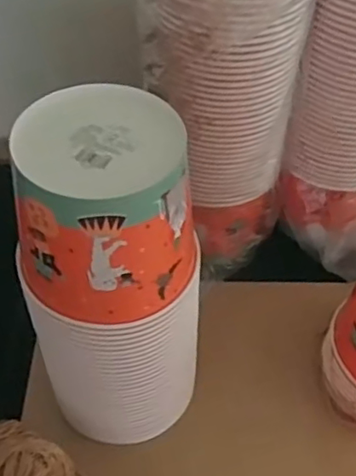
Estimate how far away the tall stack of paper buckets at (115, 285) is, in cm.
55.2
